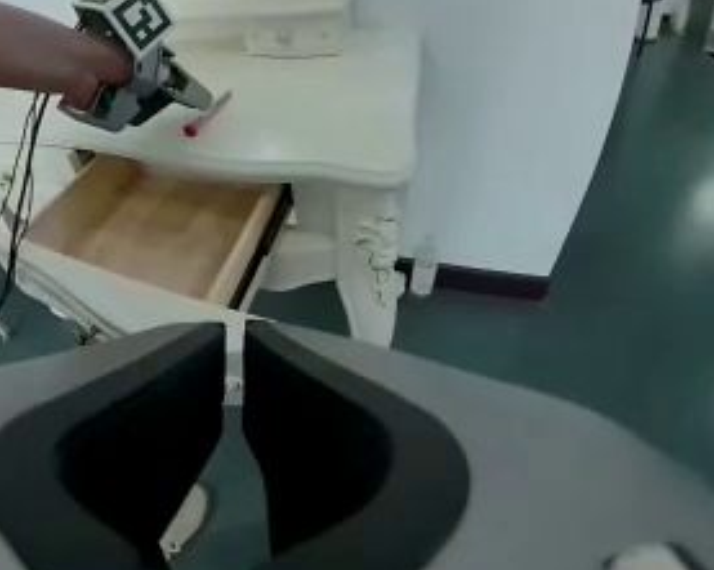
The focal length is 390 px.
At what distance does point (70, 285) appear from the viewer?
340 mm

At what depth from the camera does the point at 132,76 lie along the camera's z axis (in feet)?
0.978

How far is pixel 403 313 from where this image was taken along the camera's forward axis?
122.3 centimetres

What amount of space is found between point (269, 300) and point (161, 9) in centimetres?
100.4

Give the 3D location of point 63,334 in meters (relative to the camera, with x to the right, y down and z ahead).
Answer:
(-0.928, 0.231, 1.089)

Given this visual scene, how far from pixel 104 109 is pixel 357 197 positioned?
302mm

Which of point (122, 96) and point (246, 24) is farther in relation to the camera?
point (246, 24)

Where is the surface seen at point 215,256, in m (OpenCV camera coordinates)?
(-0.185, -0.031, 0.499)

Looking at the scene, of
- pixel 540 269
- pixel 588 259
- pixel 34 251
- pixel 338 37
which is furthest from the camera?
pixel 588 259

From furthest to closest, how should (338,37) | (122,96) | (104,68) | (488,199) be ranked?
(488,199)
(338,37)
(122,96)
(104,68)

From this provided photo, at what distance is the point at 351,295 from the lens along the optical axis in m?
0.602

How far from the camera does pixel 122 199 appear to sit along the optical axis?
0.551 metres

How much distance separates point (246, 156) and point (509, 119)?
61.9cm

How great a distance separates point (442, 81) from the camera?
0.736 m

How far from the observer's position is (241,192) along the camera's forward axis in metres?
0.573

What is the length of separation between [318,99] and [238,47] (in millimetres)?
265

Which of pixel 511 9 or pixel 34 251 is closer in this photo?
pixel 34 251

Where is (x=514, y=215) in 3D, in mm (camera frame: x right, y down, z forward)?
(398, -155, 996)

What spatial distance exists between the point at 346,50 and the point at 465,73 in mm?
269

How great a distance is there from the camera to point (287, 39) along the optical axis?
54.4cm

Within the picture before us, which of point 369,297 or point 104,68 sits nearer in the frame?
point 104,68

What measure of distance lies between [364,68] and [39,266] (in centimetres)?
53.4

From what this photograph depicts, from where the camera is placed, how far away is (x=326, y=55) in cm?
57.3
